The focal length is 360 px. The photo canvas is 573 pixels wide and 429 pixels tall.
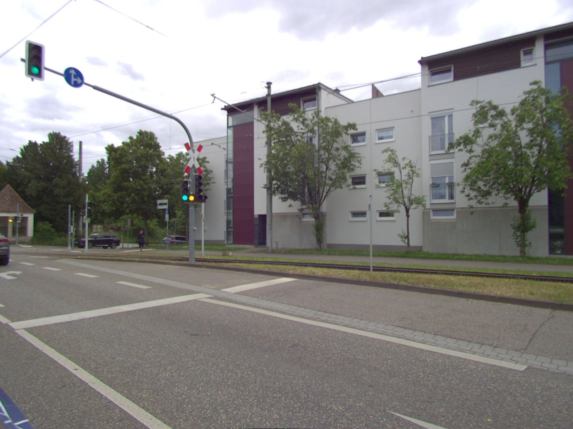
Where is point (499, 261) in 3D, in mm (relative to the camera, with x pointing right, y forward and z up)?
(9460, 16165, -2025)

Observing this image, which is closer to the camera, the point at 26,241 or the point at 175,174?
the point at 175,174

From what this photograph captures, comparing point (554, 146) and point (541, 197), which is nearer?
point (554, 146)

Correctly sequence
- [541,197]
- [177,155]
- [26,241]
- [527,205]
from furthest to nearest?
[26,241] → [177,155] → [541,197] → [527,205]

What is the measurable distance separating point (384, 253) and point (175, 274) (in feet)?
41.0

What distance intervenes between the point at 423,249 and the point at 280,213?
9821mm

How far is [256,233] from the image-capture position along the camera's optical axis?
2677 centimetres

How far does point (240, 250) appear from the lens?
84.4 feet

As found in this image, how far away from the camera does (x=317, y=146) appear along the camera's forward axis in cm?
2406

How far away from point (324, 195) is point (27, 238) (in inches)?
1313

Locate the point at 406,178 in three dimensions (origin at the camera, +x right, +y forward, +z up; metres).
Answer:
(7.21, 21.73, 2.10)

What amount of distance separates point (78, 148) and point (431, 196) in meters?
39.6

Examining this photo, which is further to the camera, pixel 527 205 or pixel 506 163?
pixel 527 205

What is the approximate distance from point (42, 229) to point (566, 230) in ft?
147

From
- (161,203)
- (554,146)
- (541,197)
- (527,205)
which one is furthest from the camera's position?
(161,203)

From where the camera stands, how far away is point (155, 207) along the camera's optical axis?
31788 millimetres

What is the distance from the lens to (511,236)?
18.4 metres

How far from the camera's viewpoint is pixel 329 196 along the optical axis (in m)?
24.3

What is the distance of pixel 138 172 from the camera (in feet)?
98.2

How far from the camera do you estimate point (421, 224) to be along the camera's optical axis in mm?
21222

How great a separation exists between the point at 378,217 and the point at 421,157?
4293 millimetres

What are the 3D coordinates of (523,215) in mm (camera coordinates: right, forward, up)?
(10886, 16759, -40)

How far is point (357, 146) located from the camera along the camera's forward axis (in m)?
23.4
